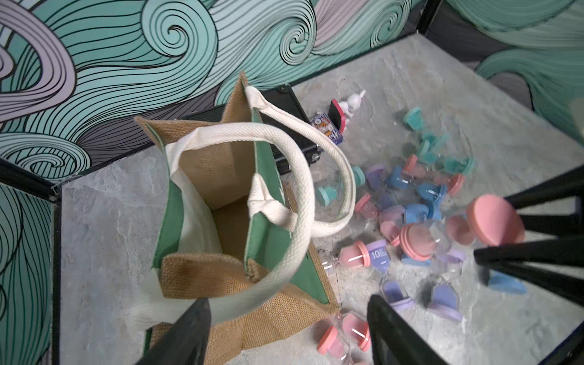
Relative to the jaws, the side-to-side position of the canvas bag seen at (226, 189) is 4.2 inches left.
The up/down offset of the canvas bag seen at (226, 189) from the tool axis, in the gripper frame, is 3.0 inches down.
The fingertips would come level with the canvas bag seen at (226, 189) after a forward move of 9.9 inches.
